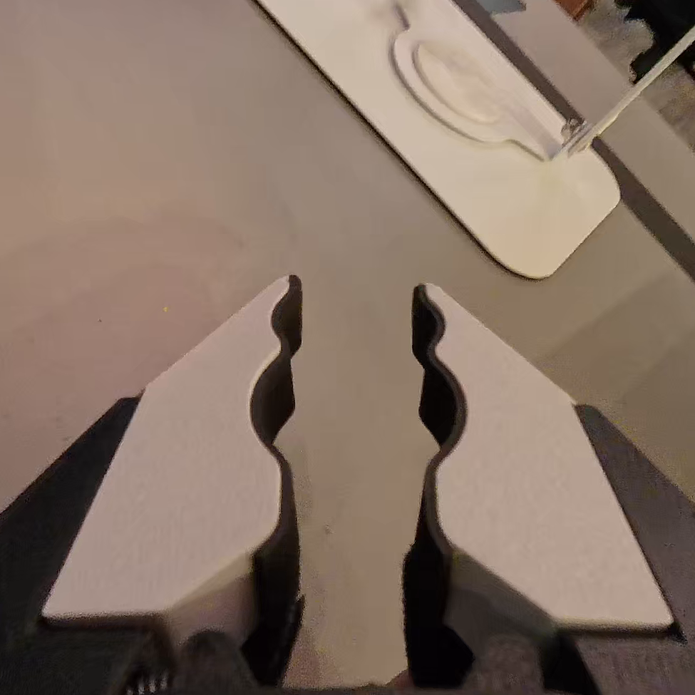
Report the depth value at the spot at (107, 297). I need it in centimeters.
The depth is 17.1 cm.
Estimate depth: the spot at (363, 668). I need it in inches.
The spot at (363, 668) sits about 6.1 in away.
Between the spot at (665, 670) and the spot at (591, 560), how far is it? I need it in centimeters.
My estimate is 1.3 cm.
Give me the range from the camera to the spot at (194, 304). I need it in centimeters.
18.4 cm.
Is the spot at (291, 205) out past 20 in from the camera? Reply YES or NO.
NO
